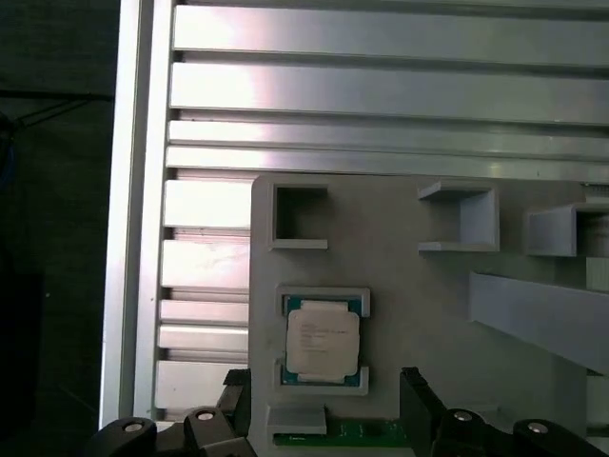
Input: Straight-line distance, the surface at (376, 15) to the cpu at pixel (324, 344)? Give it in mm. Digits only.
Output: 219
Input: Straight-line distance, the surface at (574, 45) to the surface at (164, 257)? Give it in mm. Digits only.
Output: 311
Input: Straight-line distance, the surface at (122, 193) to the surface at (476, 107)? Give it in mm. Digits only.
Output: 244
Input: Straight-line distance, the surface at (51, 387) to the surface at (518, 395)? Give it in mm. Digits only.
Output: 1255
Input: what is distance of the cpu at pixel (324, 344) to the camera
Give it in mm. Digits only.
Output: 225
Input: Does the surface at (574, 45) or the surface at (51, 387) sit farther from the camera?
Output: surface at (51, 387)
Input: How far away does the surface at (164, 257) sit from the point where this was shot? Give it in mm. Digits only.
Output: 250
Input: Report the depth value at the surface at (518, 395). Give it in mm. Digits only.
Output: 240
